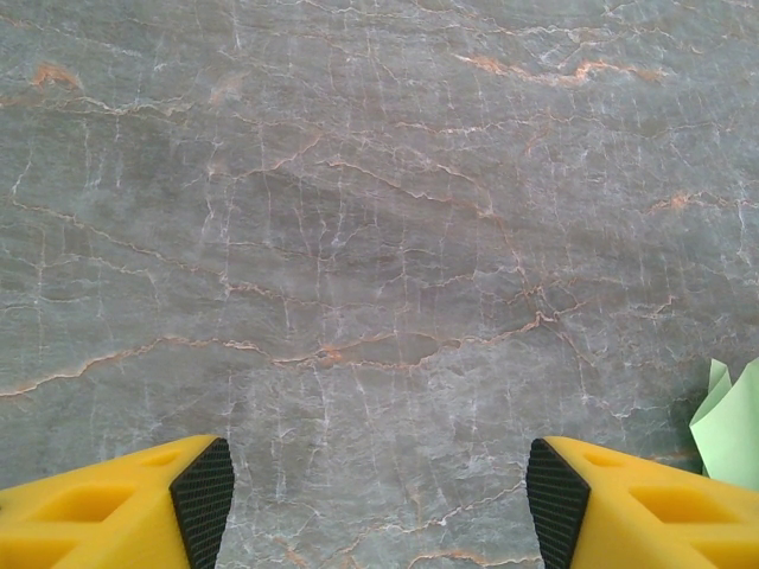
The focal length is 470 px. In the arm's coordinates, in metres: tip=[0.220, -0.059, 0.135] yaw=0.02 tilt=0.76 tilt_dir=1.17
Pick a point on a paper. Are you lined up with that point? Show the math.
Paper: at (726, 421)
Spot straight below the gripper: (282, 424)
Error right in the image ≈ 0.264 m
Error up in the image ≈ -0.006 m
Image right, in the arm's axes = (cos(yaw), sin(yaw)) = (cos(0.02), sin(0.02)) = (1.000, 0.020)
Image up, in the arm's axes = (-sin(yaw), cos(yaw)) = (-0.020, 1.000)
Move = error right × image right + error up × image up = 0.264 × (1.000, 0.020) + (-0.006) × (-0.020, 1.000) = (0.264, -0.001) m
Goal = tip + move = (0.220, -0.059) + (0.264, -0.001) = (0.484, -0.060) m
Length of the move = √(0.264² + (-0.001)²) = 0.264 m
Lined up (within 0.02 m)? 0.264 ≥ 0.02, so no
